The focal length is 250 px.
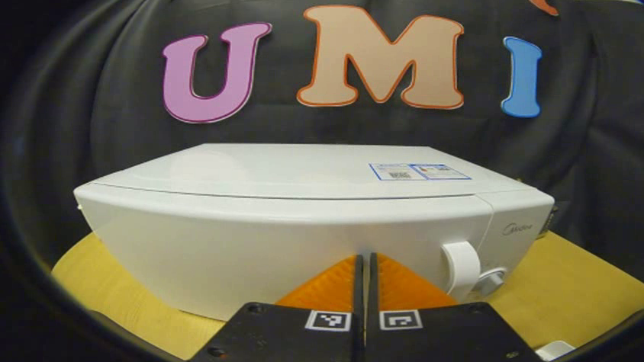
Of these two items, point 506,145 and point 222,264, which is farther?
point 506,145

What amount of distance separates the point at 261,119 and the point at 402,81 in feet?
1.019

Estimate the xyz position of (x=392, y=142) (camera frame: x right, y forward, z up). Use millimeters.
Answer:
(150, 498, 94)

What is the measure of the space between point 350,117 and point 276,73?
0.189 meters

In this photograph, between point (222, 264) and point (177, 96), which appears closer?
point (222, 264)

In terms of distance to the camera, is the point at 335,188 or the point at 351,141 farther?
the point at 351,141

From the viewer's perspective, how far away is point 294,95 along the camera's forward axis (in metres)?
0.468

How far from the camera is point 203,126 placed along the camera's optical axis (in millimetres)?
506

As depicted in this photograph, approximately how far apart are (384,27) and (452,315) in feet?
1.813

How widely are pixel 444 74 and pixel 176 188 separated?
534 millimetres

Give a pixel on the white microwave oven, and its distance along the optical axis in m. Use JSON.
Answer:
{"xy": [305, 222], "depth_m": 0.135}

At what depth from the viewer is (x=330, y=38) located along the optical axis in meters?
0.420

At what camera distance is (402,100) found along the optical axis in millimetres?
463

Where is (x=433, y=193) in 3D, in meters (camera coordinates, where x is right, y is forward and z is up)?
(0.082, 0.166, -0.012)

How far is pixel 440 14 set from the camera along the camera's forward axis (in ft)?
1.255

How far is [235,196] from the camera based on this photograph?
0.534 feet

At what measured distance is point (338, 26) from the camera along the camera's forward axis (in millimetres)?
409

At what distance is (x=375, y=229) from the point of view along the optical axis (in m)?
0.137

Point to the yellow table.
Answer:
(579, 283)

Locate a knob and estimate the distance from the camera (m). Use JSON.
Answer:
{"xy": [488, 281], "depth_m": 0.166}
